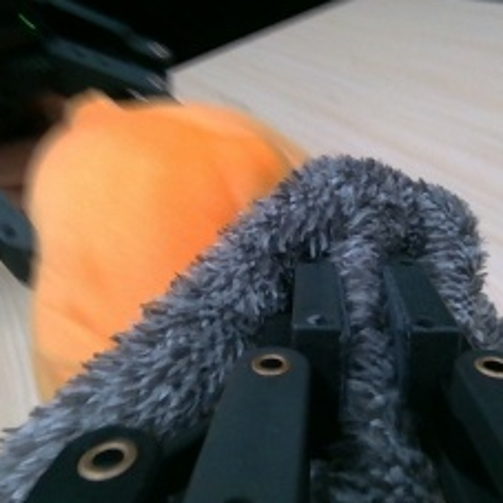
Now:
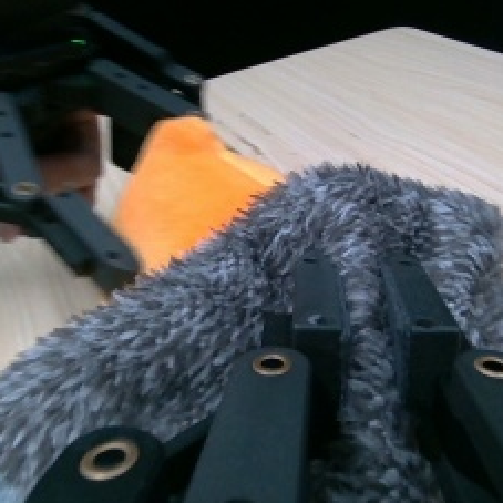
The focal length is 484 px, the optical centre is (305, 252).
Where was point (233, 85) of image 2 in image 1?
[210, 68]
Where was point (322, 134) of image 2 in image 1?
[302, 103]
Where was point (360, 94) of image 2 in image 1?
[339, 60]
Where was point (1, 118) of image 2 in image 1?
out of view
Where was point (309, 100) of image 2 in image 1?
[288, 73]
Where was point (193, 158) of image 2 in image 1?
moved
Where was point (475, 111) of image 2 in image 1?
[458, 61]
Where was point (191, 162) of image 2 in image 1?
moved
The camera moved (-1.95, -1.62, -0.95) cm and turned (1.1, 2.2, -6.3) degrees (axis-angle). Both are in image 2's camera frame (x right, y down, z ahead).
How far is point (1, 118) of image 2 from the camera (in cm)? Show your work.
Same point in image 1: out of view, so can't triangulate
Estimated depth ≈ 16.4 cm
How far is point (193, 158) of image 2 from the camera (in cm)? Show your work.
Same point in image 1: it moved, so can't triangulate
Estimated depth ≈ 17.3 cm
